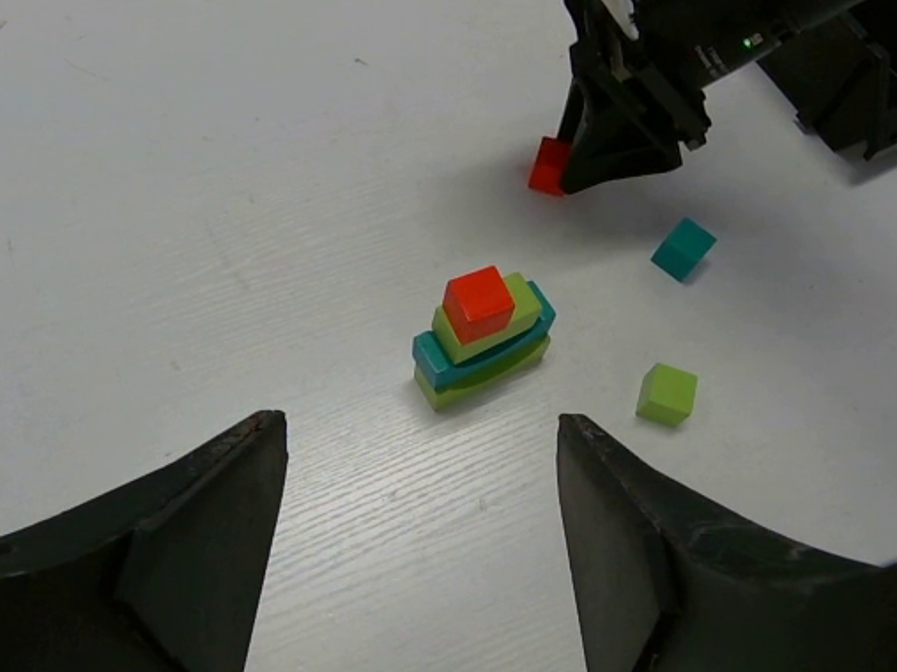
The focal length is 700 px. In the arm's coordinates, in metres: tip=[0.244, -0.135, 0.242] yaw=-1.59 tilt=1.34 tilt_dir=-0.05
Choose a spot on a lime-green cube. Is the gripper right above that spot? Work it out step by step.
Lime-green cube: pixel (666, 397)
Where the gripper would land: (382, 579)
Gap right in the picture ≈ 0.153 m
Gap up in the picture ≈ 0.098 m
Picture right, in the arm's axes = (cos(yaw), sin(yaw)) = (cos(-1.59), sin(-1.59)) = (-0.019, -1.000)
Picture up, in the arm's axes = (-sin(yaw), cos(yaw)) = (1.000, -0.019)
Move = gap right * picture right + gap up * picture up = 0.153 * (-0.019, -1.000) + 0.098 * (1.000, -0.019) = (0.095, -0.155) m
Goal = tip + move = (0.244, -0.135) + (0.095, -0.155) = (0.339, -0.290) m
Distance to move = sqrt(0.095^2 + (-0.155)^2) = 0.182 m
Lined up (within 0.02 m)? 0.182 >= 0.02, so no
